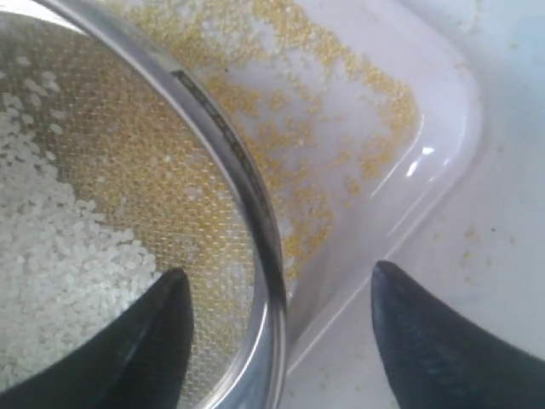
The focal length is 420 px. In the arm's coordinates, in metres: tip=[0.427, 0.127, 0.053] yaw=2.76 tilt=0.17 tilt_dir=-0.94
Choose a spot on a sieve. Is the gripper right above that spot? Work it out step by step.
Sieve: pixel (145, 145)
Going straight down, the gripper lands at: (289, 245)
Gap right in the image ≈ -0.055 m
Gap up in the image ≈ 0.037 m
Image right, in the arm's axes = (cos(yaw), sin(yaw)) = (cos(2.76), sin(2.76)) = (-0.928, 0.372)
Image up, in the arm's axes = (-sin(yaw), cos(yaw)) = (-0.372, -0.928)
Move = gap right × image right + gap up × image up = -0.055 × (-0.928, 0.372) + 0.037 × (-0.372, -0.928) = (0.037, -0.055) m
Goal = tip + move = (0.427, 0.127) + (0.037, -0.055) = (0.464, 0.072) m
Length of the move = √(0.037² + (-0.055)²) = 0.066 m
Lined up (within 0.02 m)? 0.066 ≥ 0.02, so no
